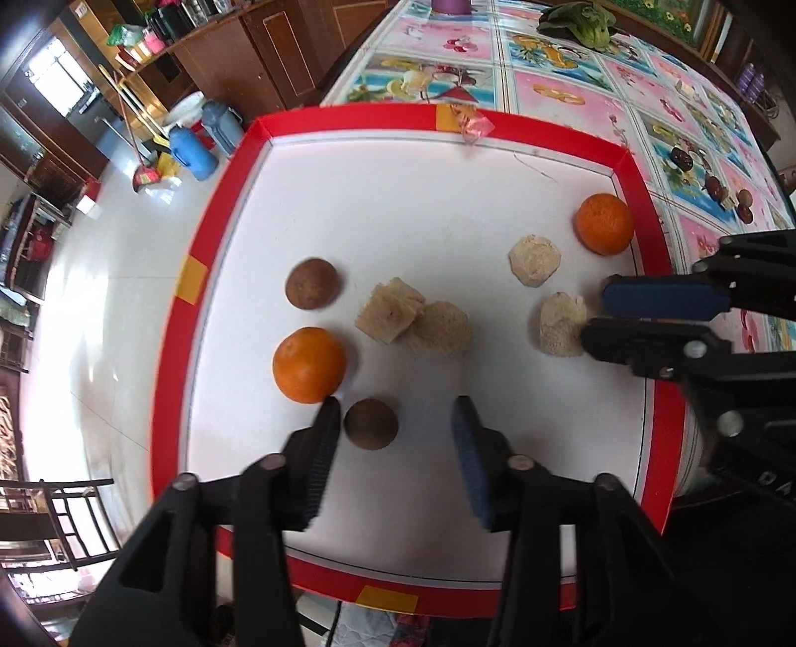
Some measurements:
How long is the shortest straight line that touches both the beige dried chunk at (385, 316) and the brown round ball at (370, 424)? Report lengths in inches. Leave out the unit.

0.9

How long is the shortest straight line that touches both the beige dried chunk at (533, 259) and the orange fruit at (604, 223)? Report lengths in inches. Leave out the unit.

0.8

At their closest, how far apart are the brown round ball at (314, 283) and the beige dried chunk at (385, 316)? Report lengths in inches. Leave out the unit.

0.9

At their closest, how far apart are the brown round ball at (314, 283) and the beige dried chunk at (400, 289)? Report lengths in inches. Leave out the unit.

1.1

